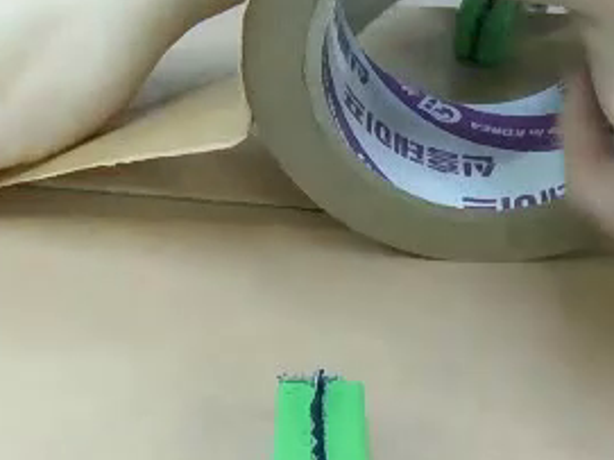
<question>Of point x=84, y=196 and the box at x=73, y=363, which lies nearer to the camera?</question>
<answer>It looks like the box at x=73, y=363 is nearer.</answer>
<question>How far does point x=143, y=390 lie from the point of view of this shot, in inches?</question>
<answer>Close to 7.2 inches.</answer>
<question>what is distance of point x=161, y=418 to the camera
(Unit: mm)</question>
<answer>That's 176 millimeters.</answer>
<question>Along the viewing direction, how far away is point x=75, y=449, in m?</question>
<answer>It's 0.171 meters away.</answer>
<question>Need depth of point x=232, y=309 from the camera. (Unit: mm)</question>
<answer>Maybe 199 millimeters.</answer>
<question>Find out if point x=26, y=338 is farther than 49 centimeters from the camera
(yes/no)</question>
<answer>no</answer>
